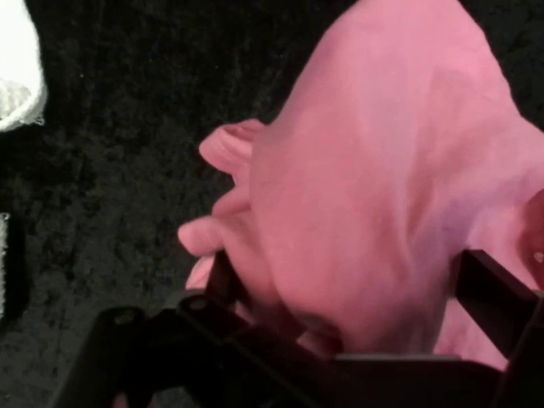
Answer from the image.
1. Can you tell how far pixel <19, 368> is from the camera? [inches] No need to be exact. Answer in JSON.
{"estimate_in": 10}
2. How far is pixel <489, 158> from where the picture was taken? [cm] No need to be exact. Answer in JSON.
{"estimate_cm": 14}
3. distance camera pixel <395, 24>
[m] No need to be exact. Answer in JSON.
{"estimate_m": 0.14}
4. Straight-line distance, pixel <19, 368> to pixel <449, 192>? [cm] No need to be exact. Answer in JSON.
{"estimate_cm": 25}
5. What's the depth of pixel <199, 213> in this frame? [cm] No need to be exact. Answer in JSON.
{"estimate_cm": 21}
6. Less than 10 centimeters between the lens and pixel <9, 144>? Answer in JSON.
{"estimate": false}
